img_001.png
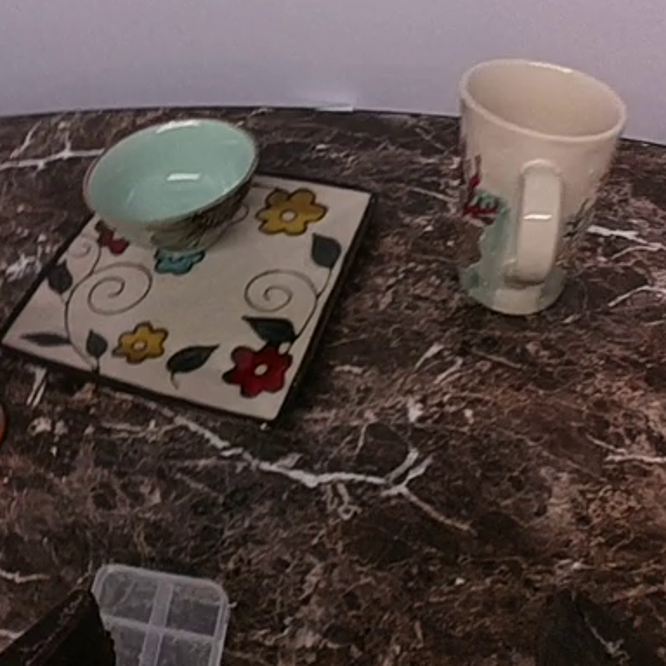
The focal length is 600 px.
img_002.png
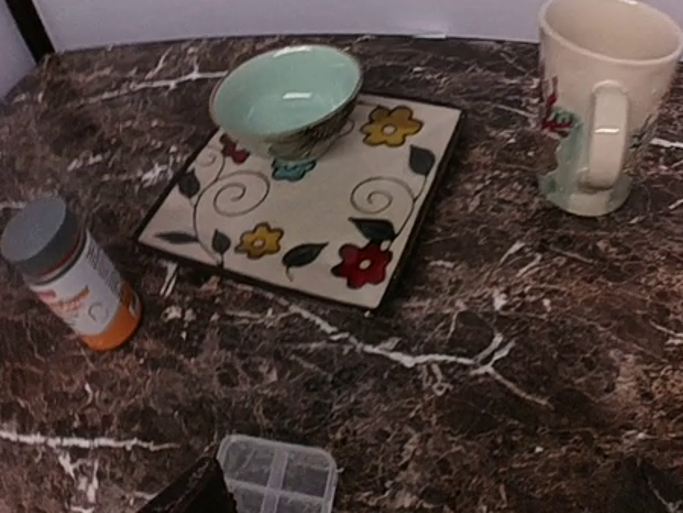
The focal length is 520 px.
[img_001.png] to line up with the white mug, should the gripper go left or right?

Right.

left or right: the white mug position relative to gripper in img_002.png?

Right.

